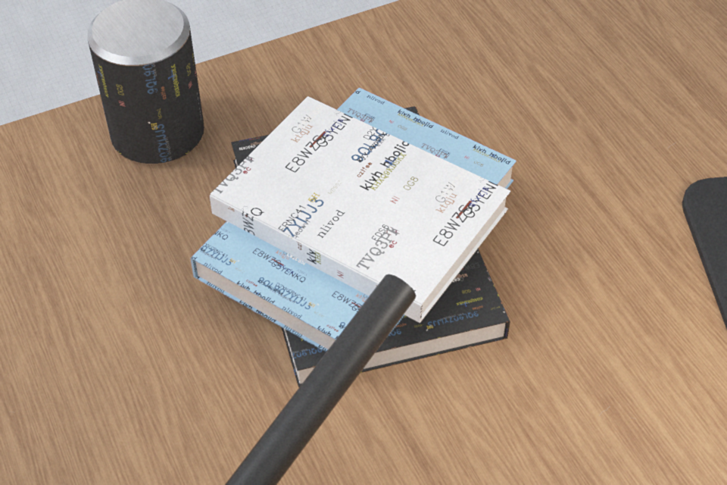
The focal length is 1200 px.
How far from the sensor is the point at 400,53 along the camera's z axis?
3.317 ft

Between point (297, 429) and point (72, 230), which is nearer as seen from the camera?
point (297, 429)

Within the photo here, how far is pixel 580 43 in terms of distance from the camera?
3.343ft

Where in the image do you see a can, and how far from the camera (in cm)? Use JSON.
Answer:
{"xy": [147, 79], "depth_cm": 85.7}

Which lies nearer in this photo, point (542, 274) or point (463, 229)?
point (463, 229)

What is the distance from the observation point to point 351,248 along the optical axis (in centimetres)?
79.5

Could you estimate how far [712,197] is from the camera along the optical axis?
893mm

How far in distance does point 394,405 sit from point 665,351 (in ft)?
0.624

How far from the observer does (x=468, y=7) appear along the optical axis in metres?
1.049

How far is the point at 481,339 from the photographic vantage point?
81.9cm

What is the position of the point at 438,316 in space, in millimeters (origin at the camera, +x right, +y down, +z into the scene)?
(51, 50, 810)

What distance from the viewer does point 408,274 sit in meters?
0.780

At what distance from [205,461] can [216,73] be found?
1.195 ft

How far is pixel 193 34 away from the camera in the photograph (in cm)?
211.3

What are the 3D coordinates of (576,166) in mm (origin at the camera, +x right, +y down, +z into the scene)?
(165, -59, 927)

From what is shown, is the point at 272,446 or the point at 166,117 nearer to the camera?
the point at 272,446

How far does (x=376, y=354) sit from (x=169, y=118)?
24.5 cm

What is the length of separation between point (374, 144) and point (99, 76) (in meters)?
0.207
